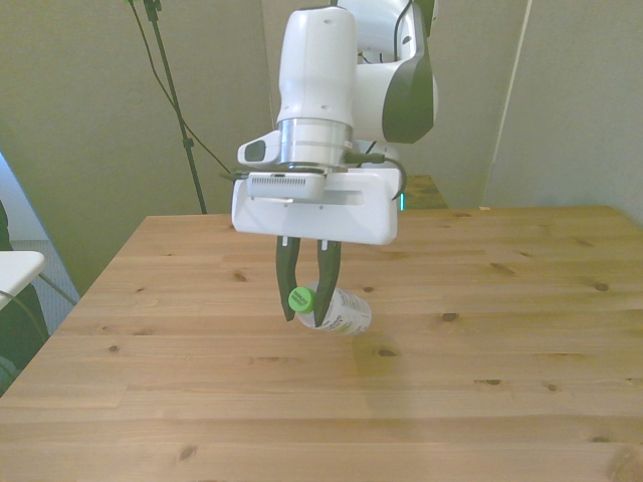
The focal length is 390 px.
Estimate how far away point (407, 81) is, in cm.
45.2
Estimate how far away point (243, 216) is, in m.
0.471
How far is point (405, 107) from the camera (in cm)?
45.4
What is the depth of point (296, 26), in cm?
40.5
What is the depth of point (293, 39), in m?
0.406
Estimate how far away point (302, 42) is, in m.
0.400
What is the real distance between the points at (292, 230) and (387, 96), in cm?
19.2
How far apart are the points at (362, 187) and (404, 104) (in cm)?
12.5
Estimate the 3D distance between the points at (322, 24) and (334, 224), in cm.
20.3
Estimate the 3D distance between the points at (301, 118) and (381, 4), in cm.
28.8
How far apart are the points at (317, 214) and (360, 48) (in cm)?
36.5
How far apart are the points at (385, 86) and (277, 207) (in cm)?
19.0
